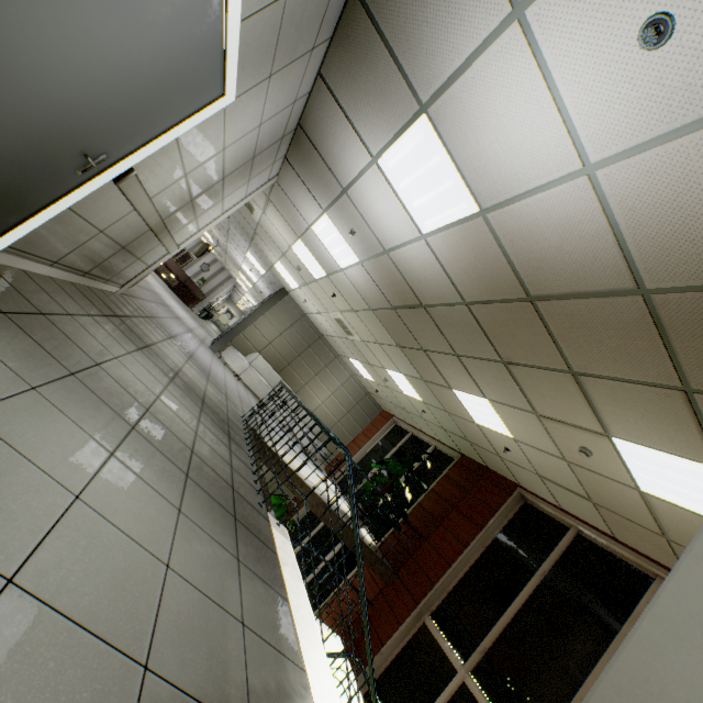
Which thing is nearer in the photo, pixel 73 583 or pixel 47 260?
pixel 73 583

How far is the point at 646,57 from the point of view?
1.74m

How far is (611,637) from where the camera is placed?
5137 millimetres

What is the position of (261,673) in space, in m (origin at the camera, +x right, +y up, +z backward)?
(-0.40, -1.45, -1.58)

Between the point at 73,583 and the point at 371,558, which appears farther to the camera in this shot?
the point at 371,558

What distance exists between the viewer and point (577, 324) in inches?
129

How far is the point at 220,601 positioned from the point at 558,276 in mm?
3366

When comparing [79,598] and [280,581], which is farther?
[280,581]

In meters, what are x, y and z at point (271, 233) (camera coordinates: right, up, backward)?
(-2.03, 3.01, -8.95)

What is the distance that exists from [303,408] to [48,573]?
142 inches

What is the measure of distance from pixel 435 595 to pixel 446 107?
8176 mm

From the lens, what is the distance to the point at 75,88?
175cm

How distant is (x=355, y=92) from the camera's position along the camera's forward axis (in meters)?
3.39

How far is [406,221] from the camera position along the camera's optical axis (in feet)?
13.8

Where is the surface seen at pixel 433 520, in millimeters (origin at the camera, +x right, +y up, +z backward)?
(1981, -4081, -8508)

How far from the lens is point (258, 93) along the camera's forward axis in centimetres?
315

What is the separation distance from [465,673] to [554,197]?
727cm

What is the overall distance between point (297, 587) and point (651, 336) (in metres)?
3.37

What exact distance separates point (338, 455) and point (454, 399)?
765 centimetres

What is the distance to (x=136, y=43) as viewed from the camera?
177 cm

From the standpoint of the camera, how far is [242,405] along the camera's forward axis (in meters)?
7.76

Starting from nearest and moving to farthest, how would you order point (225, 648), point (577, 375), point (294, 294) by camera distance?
point (225, 648) < point (577, 375) < point (294, 294)

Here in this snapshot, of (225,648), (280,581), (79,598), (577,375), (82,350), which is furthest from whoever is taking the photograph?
(577,375)
